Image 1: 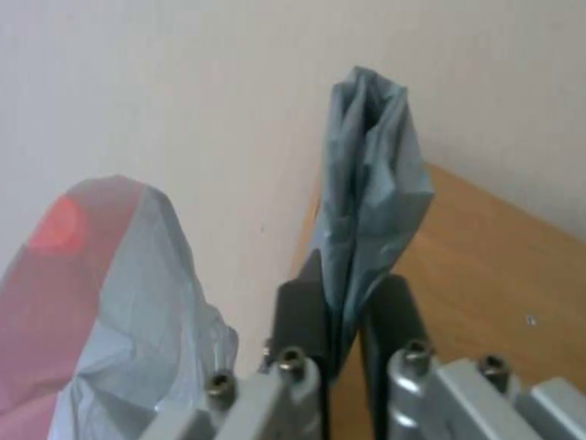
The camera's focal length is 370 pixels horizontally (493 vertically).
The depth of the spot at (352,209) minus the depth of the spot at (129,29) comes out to -32 centimeters.
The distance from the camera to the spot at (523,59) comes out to 38 centimeters.
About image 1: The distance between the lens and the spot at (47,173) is 51 centimeters.
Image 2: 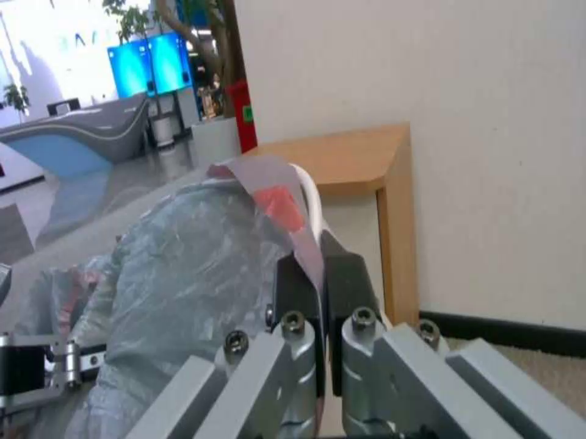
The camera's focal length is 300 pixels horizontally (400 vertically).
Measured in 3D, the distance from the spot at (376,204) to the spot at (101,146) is 565 centimeters.
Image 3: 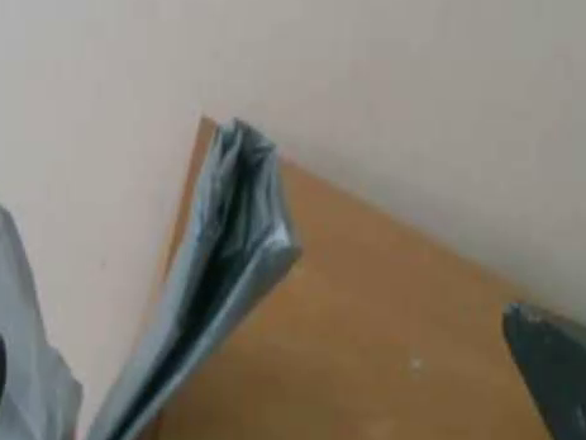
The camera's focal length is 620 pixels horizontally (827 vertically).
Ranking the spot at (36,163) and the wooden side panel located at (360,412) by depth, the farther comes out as the spot at (36,163).
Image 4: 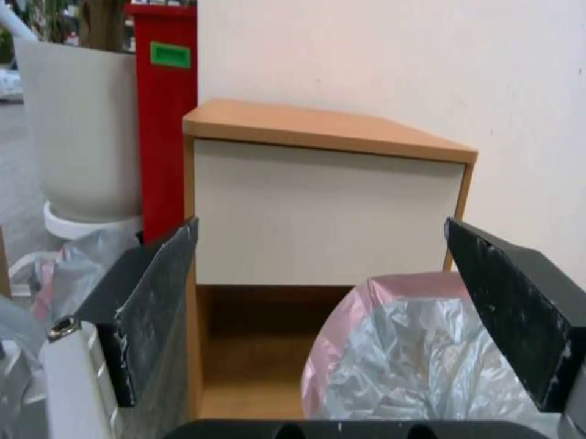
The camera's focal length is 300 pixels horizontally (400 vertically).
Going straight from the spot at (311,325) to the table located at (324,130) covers 43 centimeters.
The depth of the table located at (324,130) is 38 centimeters.
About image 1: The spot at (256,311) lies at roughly 54 centimeters from the camera.
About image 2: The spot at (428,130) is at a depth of 69 centimeters.
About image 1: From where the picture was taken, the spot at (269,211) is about 48 centimeters away.
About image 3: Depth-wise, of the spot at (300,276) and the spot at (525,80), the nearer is the spot at (300,276).
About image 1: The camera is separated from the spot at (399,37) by 39 centimeters.
